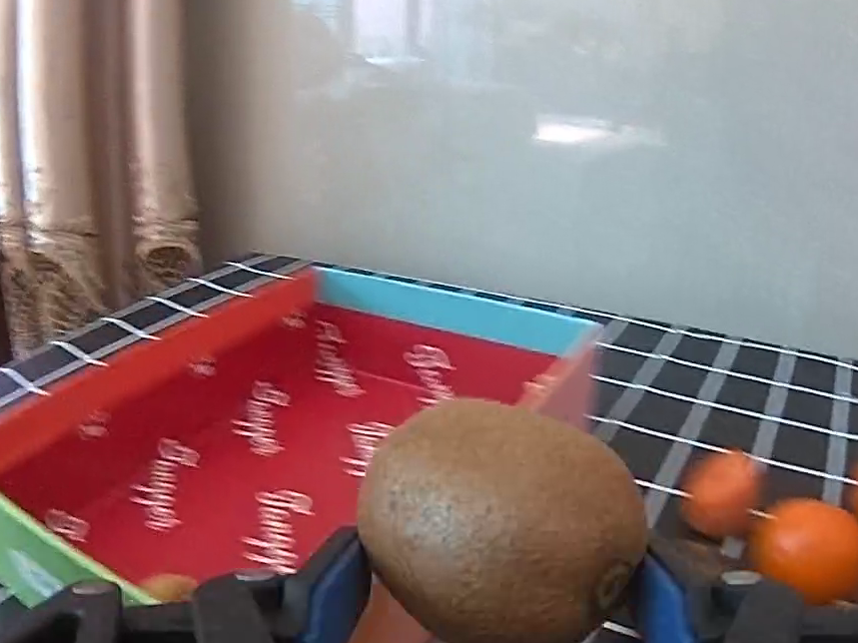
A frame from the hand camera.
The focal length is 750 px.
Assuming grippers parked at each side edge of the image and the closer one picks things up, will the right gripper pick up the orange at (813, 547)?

yes

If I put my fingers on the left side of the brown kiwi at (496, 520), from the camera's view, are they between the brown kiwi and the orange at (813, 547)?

no

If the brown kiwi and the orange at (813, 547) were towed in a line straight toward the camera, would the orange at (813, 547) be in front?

no

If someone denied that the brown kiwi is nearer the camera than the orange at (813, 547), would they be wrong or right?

wrong

